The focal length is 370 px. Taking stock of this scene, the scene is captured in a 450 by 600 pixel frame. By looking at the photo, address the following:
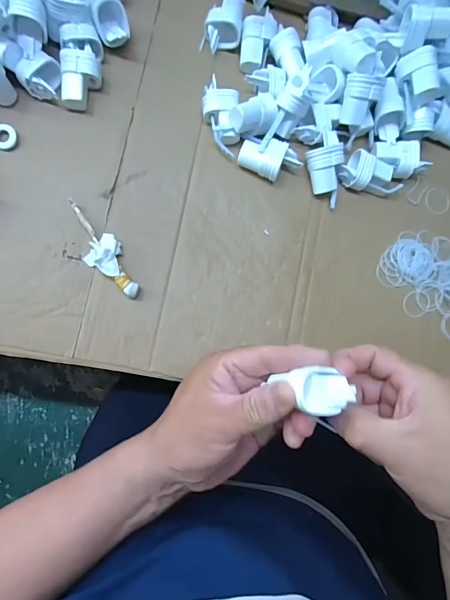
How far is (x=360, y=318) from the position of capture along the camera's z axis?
1.280 feet

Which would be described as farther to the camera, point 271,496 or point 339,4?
point 339,4

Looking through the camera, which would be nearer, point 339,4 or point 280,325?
point 280,325

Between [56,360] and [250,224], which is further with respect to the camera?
[250,224]

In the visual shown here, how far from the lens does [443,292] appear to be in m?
0.401

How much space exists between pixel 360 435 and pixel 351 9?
1.448 feet

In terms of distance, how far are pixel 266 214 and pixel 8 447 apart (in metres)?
0.974

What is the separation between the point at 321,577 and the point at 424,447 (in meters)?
0.152

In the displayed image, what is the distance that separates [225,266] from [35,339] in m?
0.194

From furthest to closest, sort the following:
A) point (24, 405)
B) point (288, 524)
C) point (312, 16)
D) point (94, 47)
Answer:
point (24, 405)
point (312, 16)
point (94, 47)
point (288, 524)

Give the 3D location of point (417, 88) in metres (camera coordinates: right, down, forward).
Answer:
(0.188, -0.206, 0.374)

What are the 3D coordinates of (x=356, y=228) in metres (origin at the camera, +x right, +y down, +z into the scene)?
(0.143, -0.077, 0.406)

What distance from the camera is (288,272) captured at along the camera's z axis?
1.260 ft

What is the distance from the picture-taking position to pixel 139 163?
0.377 m

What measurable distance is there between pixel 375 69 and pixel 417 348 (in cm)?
28.3

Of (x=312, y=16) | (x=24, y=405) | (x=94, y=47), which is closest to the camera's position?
(x=94, y=47)

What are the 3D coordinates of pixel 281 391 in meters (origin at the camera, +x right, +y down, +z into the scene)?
(0.036, 0.058, 0.229)

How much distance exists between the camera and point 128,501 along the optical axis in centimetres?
26.6

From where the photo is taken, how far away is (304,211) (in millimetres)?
398

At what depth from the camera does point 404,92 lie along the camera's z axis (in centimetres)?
38.9

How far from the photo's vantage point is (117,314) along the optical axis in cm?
35.2

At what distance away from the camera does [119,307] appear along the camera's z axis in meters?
0.352

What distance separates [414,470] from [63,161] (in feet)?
1.270
